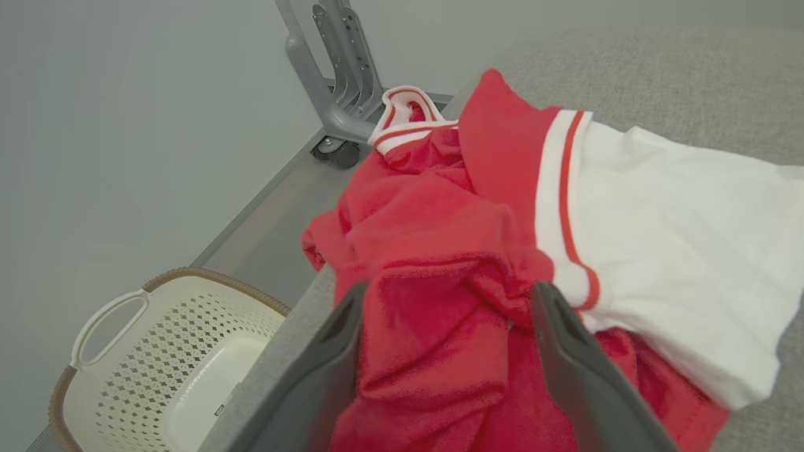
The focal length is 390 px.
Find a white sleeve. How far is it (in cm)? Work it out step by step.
Location: (703, 222)
Opposite edges: (576, 245), (802, 293)
Apparent size = √((802 - 576)² + (293 - 245)²) = 231 px
True size ≈ 8.3 cm
Distance = focal length × true size / apparent size = 390 × 8.3 / 231 = 14.0 cm
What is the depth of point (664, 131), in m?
0.196
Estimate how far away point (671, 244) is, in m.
0.138
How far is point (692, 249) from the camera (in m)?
0.137
